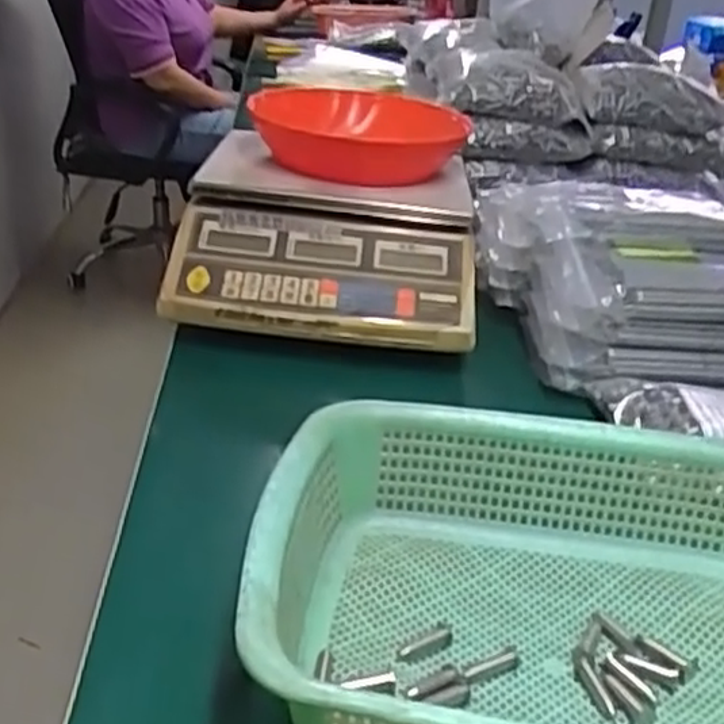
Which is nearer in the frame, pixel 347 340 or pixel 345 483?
pixel 345 483

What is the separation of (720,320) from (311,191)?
1.140ft

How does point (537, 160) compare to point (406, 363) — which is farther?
point (537, 160)

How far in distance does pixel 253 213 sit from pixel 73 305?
1716mm

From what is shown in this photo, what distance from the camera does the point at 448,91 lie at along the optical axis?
97.9 centimetres

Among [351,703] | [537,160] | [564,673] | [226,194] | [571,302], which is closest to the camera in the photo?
[351,703]

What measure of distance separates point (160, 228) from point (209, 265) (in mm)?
1788

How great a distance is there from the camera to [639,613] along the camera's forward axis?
472mm

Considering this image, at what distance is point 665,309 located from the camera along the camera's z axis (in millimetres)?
671

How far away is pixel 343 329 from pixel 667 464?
0.289 m

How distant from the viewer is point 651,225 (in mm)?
706

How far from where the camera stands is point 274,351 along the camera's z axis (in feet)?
2.307

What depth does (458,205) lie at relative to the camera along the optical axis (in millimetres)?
744

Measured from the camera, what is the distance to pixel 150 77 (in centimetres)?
197.6

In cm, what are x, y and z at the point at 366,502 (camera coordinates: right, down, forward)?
(0.2, 8.2, 50.6)

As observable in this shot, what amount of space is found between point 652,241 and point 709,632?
34.9cm

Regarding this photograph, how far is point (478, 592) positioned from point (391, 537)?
5.9cm

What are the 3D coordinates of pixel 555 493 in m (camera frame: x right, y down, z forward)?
(0.112, 0.076, 0.503)

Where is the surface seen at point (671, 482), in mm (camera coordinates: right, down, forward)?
(175, 68, 489)

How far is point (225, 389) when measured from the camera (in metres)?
0.692

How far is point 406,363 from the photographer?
2.332ft

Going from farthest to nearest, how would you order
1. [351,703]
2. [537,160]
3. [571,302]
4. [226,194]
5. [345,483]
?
[537,160] → [226,194] → [571,302] → [345,483] → [351,703]

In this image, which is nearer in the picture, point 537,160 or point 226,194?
point 226,194
